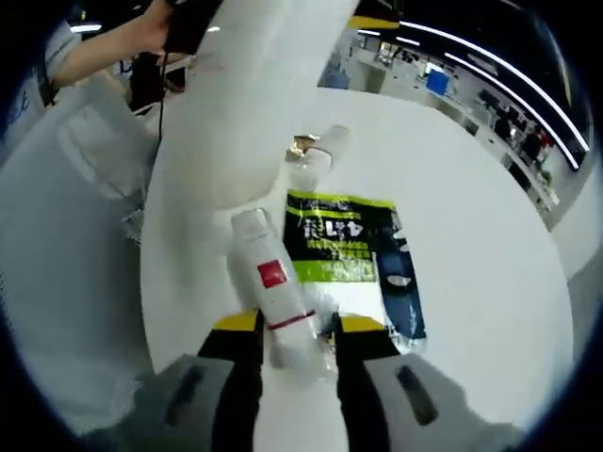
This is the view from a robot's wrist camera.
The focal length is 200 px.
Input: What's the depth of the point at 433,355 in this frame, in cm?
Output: 10.7
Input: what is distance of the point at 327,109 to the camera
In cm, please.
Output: 36.1
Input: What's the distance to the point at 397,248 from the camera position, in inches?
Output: 6.4
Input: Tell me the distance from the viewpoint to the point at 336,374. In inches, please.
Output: 4.0
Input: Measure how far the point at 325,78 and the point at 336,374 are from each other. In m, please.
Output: 3.697
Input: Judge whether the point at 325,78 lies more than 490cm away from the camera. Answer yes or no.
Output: No.
